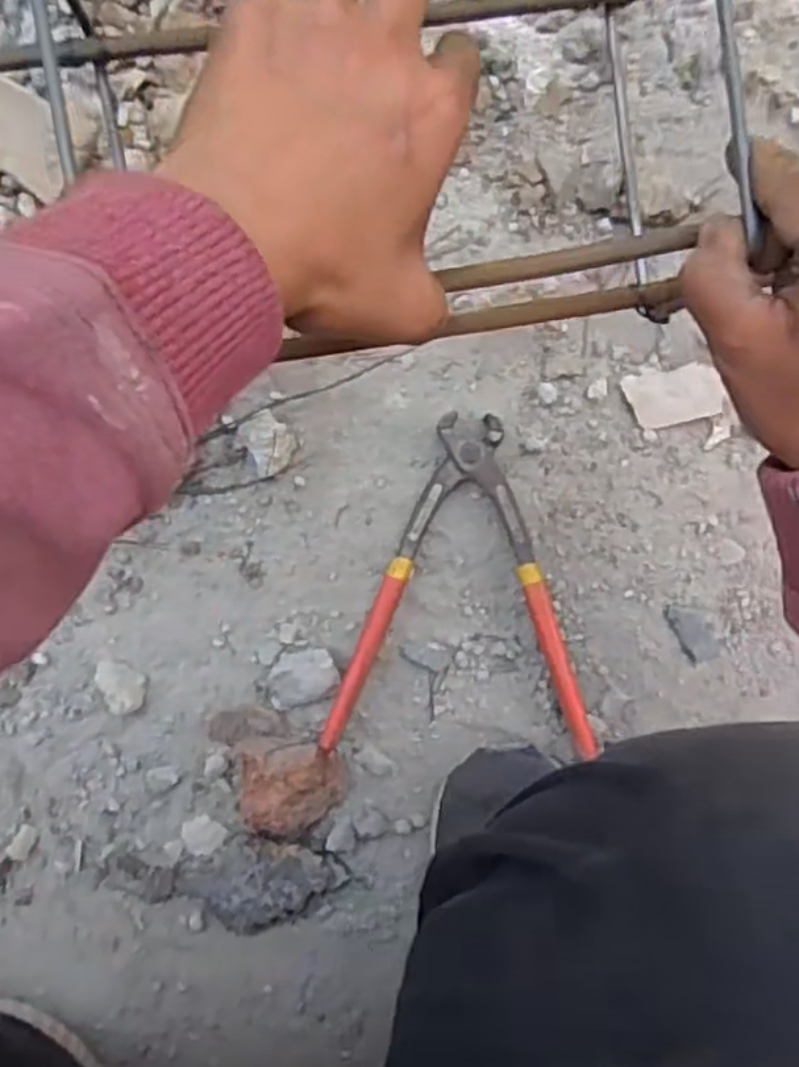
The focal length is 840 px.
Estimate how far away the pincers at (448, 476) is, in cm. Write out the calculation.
Edges: (496, 418), (325, 753)
Actual span ≈ 22.8 cm
Span in the image = sqrt((496 - 325)^2 + (753 - 418)^2) = 376 px
Depth = focal length * actual span / span in the image = 840 * 22.8 / 376 = 50.9 cm
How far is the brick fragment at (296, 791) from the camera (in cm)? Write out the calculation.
Edges: (236, 782), (344, 782)
Actual span ≈ 6.5 cm
Span in the image = 344 - 236 = 108 px
Depth = focal length * actual span / span in the image = 840 * 6.5 / 108 = 50.6 cm
